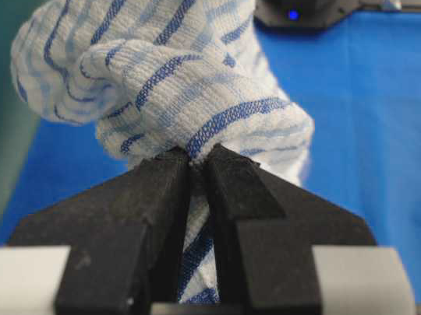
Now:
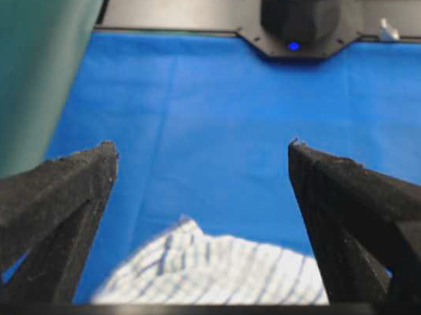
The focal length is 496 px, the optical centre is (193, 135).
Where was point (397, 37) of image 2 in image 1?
[399, 7]
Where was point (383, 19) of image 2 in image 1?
out of view
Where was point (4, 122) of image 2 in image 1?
out of view
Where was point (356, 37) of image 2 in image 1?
[357, 6]
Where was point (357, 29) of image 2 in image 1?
out of view
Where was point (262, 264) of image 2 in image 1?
hidden
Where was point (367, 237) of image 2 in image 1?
on the gripper
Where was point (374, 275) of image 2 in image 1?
on the gripper
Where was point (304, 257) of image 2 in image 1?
hidden
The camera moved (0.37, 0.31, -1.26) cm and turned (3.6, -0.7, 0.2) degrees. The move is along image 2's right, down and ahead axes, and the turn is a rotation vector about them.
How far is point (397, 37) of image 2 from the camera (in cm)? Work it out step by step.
In image 1: (399, 7)
Lens distortion: small
Corrected for the turn = (399, 7) rotated by (-3.6, 0.7, -0.2) degrees = (403, 38)
Shift in x = 403 - 397 = 6 px, too small to triangulate
Depth by eye ≈ 81.6 cm
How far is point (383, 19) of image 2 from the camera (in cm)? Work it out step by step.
In image 1: out of view, so can't triangulate
Depth by eye ≈ 83.3 cm
